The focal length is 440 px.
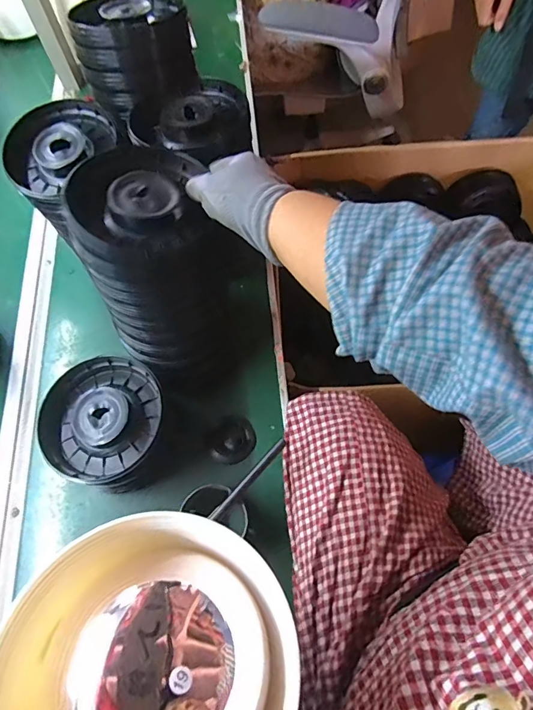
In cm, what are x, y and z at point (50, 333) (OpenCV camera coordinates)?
(-30.9, -3.0, 62.4)

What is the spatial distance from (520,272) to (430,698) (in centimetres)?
24.3

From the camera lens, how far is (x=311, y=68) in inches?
45.69

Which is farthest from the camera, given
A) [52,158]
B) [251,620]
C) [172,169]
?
[52,158]

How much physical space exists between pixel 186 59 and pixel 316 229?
398 millimetres

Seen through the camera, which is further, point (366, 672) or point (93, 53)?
point (93, 53)

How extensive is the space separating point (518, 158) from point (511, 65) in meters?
0.202

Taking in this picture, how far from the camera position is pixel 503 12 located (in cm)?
84.0

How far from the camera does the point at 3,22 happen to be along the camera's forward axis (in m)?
0.859

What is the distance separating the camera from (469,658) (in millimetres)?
250

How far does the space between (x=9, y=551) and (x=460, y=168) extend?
997mm

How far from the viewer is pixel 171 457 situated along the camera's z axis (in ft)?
1.861

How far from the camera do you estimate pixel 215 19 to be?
914 mm

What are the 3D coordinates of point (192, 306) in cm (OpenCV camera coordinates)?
(-9.2, -6.1, 55.0)

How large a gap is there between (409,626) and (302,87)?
4.201 ft

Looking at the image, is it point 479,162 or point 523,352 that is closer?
point 523,352

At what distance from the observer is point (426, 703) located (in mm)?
244

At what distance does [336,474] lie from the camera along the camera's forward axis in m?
0.476

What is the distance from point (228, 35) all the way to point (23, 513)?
3.086 ft

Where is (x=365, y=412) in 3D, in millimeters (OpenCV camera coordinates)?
(120, 70, 531)

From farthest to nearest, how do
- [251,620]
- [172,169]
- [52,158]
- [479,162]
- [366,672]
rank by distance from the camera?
[479,162]
[52,158]
[172,169]
[366,672]
[251,620]

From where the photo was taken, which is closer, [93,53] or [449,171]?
[93,53]

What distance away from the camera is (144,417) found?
0.498m
